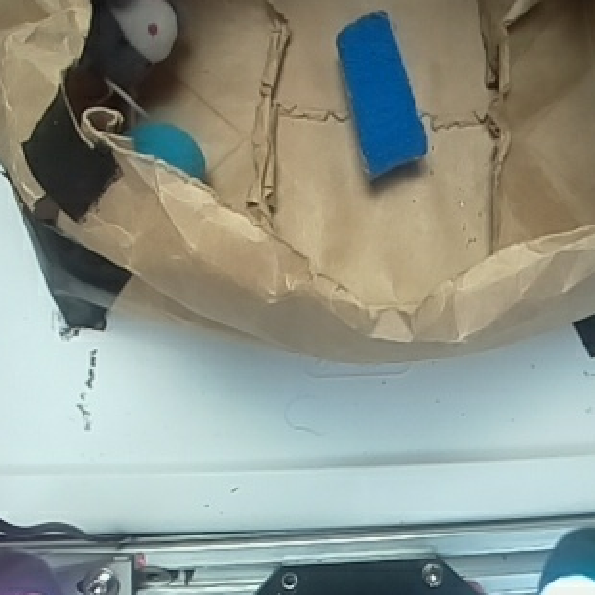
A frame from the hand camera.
If the arm swaps the places of the white lid and the toy, which way does the white lid travel in the image, left or right?
A: right
B: left
B
If only the left half of the picture were kept, would the toy be cropped out?
A: yes
B: no
B
